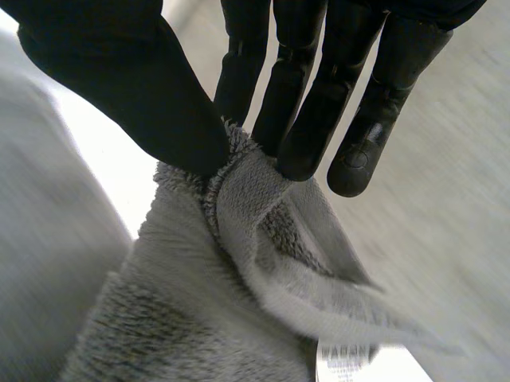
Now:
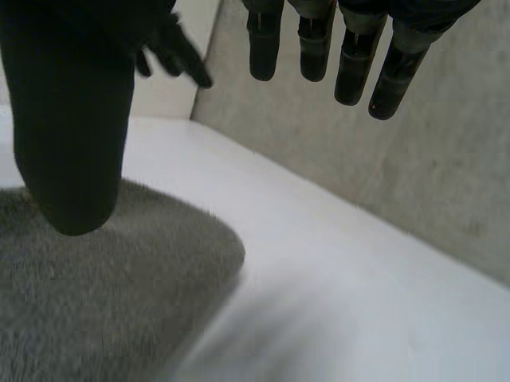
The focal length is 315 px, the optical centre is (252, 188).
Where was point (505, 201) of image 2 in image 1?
[404, 230]
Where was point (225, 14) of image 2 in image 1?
out of view
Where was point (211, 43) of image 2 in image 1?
out of view
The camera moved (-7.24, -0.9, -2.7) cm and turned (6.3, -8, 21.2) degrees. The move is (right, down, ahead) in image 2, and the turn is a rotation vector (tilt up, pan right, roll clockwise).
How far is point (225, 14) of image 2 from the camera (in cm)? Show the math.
In image 1: out of view, so can't triangulate
Estimated depth ≈ 86.6 cm
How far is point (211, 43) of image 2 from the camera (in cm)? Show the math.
In image 1: out of view, so can't triangulate
Estimated depth ≈ 90.7 cm
